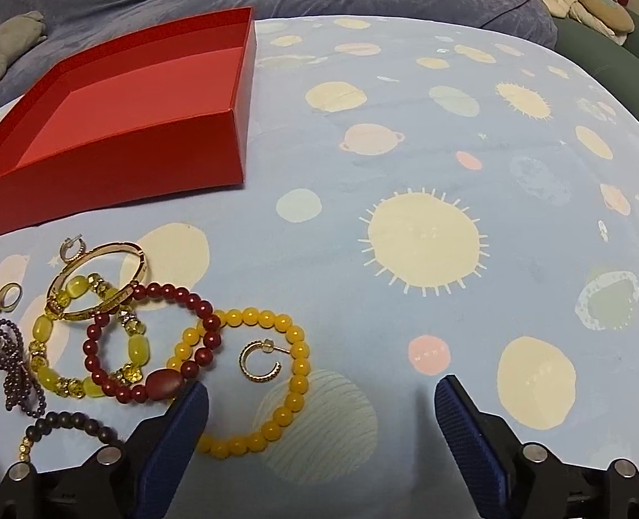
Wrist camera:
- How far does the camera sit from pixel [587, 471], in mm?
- 58 millimetres
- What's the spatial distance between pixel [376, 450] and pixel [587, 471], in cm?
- 8 centimetres
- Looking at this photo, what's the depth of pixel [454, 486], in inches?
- 4 inches
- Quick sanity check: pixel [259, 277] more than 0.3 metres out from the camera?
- No
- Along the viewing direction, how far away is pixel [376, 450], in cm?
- 12 centimetres
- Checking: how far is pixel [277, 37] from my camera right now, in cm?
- 34 centimetres
